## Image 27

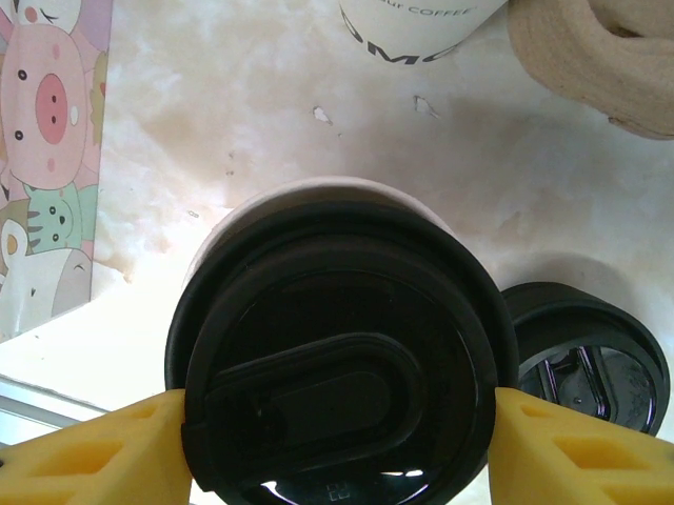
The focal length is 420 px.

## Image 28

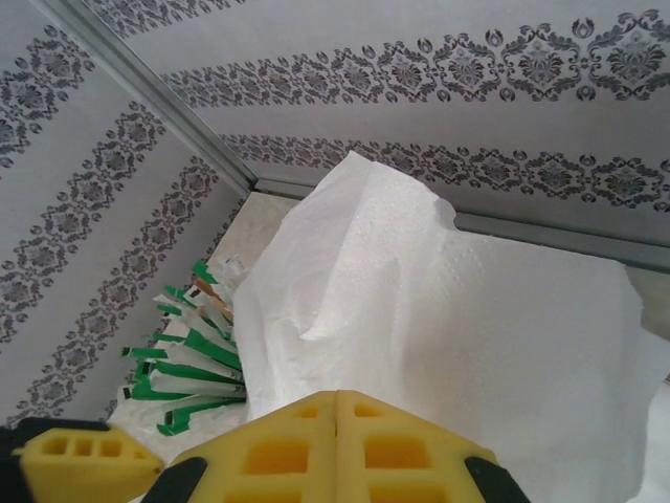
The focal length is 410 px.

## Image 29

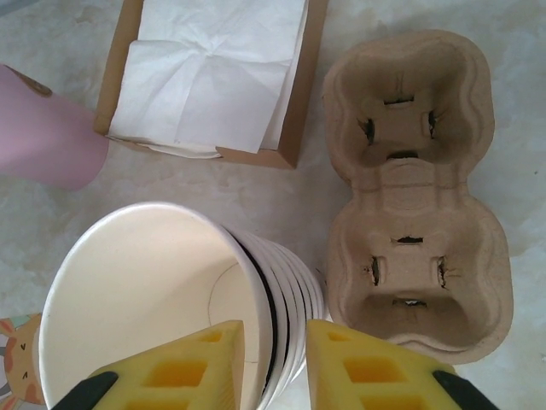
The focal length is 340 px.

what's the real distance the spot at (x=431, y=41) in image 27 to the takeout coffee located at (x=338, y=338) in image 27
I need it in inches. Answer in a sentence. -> The segment joining the spot at (x=431, y=41) in image 27 and the takeout coffee located at (x=338, y=338) in image 27 has a length of 4.9 in.
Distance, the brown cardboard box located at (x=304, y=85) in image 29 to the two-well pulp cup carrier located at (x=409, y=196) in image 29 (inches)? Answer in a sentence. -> From the brown cardboard box located at (x=304, y=85) in image 29 to the two-well pulp cup carrier located at (x=409, y=196) in image 29 it is 6.1 in.
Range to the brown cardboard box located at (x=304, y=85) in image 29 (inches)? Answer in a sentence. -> The photo places the brown cardboard box located at (x=304, y=85) in image 29 at a depth of 12.3 in.
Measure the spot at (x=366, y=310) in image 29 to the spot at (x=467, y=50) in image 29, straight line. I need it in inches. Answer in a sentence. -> The spot at (x=366, y=310) in image 29 and the spot at (x=467, y=50) in image 29 are 7.3 in apart.
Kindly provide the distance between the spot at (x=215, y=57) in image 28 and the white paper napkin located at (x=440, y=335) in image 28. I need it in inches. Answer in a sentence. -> The vector from the spot at (x=215, y=57) in image 28 to the white paper napkin located at (x=440, y=335) in image 28 has a length of 19.8 in.
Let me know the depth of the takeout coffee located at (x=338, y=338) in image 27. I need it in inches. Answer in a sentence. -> The camera is separated from the takeout coffee located at (x=338, y=338) in image 27 by 3.4 in.
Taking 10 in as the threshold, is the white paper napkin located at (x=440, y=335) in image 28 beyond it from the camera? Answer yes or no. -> No
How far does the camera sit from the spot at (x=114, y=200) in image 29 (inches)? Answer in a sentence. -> The spot at (x=114, y=200) in image 29 sits 15.4 in from the camera.
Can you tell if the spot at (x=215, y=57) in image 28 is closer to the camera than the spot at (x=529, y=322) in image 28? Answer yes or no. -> No
